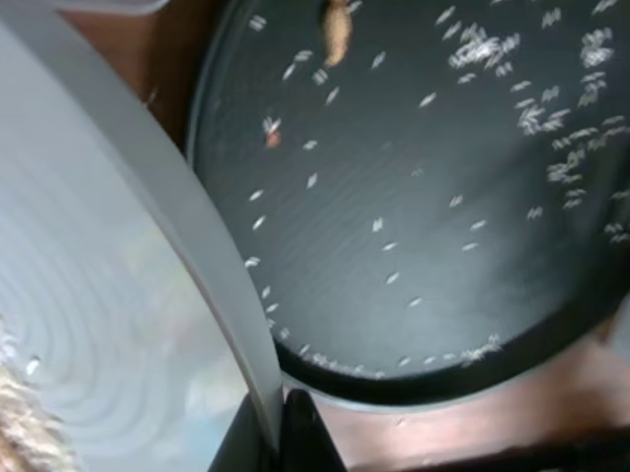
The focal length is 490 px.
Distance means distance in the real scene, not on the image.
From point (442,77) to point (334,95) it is 6 cm.
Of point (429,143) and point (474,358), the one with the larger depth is point (474,358).
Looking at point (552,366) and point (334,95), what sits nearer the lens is point (334,95).
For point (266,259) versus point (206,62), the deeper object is point (266,259).
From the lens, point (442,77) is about 28 cm away.
